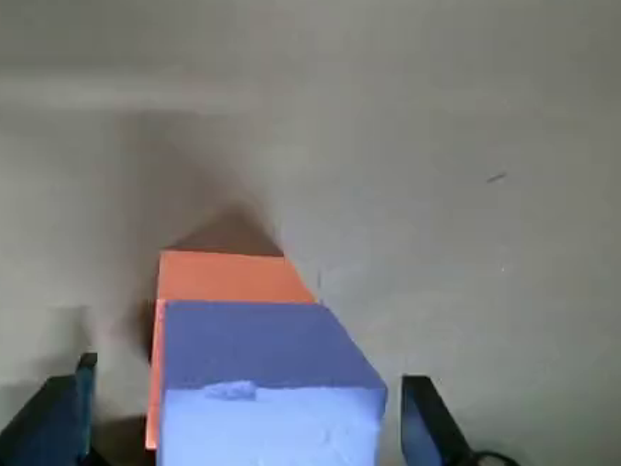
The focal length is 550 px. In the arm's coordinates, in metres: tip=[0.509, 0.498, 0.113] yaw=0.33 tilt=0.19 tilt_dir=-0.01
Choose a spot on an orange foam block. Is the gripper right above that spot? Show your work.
Orange foam block: at (195, 277)
Going straight down, the gripper lands at: (244, 380)
Gap right in the picture ~ -0.011 m
Gap up in the picture ~ 0.008 m
Picture right, in the arm's axes = (cos(yaw), sin(yaw)) = (cos(0.33), sin(0.33)) = (0.946, 0.324)
Picture up, in the arm's axes = (-sin(yaw), cos(yaw)) = (-0.324, 0.946)
Move = gap right * picture right + gap up * picture up = -0.011 * (0.946, 0.324) + 0.008 * (-0.324, 0.946) = (-0.013, 0.004) m
Goal = tip + move = (0.509, 0.498) + (-0.013, 0.004) = (0.496, 0.502) m
Length of the move = sqrt((-0.013)**2 + 0.004**2) = 0.014 m
Lined up (within 0.02 m)? 0.014 < 0.02, so yes
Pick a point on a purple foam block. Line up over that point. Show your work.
Purple foam block: at (274, 401)
Going straight down, the gripper lands at: (244, 380)
Gap right in the picture ~ 0.004 m
Gap up in the picture ~ 0.007 m, after correcting for the viewing angle (in raw pixels, the point is below the landing spot)
Picture right, in the arm's axes = (cos(yaw), sin(yaw)) = (cos(0.33), sin(0.33)) = (0.946, 0.324)
Picture up, in the arm's axes = (-sin(yaw), cos(yaw)) = (-0.324, 0.946)
Move = gap right * picture right + gap up * picture up = 0.004 * (0.946, 0.324) + 0.007 * (-0.324, 0.946) = (0.002, 0.008) m
Goal = tip + move = (0.509, 0.498) + (0.002, 0.008) = (0.511, 0.506) m
Length of the move = sqrt(0.002**2 + 0.008**2) = 0.008 m
Lined up already (within 0.02 m)? 0.008 < 0.02, so yes
